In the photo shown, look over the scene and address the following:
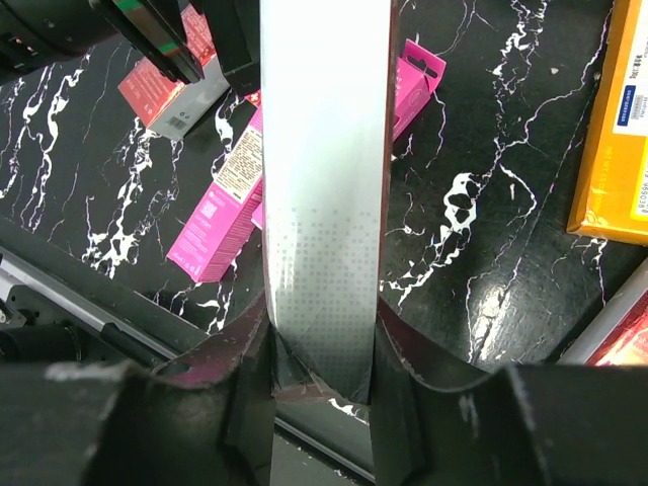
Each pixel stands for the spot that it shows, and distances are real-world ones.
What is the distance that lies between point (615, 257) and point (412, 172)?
5.74 inches

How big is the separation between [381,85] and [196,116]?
30.7 centimetres

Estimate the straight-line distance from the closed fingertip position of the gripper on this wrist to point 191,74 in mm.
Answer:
116

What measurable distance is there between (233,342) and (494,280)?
0.760 feet

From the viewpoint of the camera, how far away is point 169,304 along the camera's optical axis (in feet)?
1.199

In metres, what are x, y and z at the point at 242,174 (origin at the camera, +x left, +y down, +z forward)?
(0.067, -0.057, 0.311)

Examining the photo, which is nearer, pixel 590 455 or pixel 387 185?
pixel 590 455

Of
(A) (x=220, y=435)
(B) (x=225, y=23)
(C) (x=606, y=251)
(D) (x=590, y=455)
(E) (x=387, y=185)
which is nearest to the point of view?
(D) (x=590, y=455)

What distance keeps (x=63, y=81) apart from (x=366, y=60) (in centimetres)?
47.0

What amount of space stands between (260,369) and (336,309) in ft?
0.084

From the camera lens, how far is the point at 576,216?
0.789 feet

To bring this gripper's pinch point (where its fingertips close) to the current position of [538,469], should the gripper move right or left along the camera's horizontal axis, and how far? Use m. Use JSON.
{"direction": "right", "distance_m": 0.020}

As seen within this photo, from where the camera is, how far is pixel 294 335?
0.112 m

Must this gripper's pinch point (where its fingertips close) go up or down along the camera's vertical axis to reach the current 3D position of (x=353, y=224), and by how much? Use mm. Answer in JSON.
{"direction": "up", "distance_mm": 26}

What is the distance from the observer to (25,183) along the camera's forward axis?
44.0 cm

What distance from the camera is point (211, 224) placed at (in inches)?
12.51

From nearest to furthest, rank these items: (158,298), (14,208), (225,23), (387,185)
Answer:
(387,185) < (225,23) < (158,298) < (14,208)

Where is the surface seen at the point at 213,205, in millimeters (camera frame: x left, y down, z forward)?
(92, -34, 319)

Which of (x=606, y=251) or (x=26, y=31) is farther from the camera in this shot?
(x=606, y=251)

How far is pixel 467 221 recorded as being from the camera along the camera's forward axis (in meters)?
0.287

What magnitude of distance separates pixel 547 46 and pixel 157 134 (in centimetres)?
34.1

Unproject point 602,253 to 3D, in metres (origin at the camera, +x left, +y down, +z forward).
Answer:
(-0.181, 0.004, 0.258)

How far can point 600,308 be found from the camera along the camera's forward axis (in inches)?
10.09

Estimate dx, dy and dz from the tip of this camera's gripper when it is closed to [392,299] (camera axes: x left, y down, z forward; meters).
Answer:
(-0.050, 0.020, 0.151)

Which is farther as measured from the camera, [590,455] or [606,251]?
[606,251]

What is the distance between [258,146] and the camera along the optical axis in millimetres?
308

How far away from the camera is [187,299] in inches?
14.14
